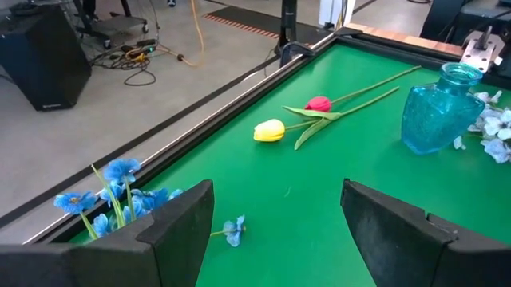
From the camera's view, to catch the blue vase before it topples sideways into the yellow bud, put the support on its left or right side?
left
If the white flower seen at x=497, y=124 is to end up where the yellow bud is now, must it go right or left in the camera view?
left
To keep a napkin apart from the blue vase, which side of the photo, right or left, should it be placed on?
left
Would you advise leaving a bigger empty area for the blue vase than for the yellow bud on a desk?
yes
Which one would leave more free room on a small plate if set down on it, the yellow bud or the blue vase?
the yellow bud
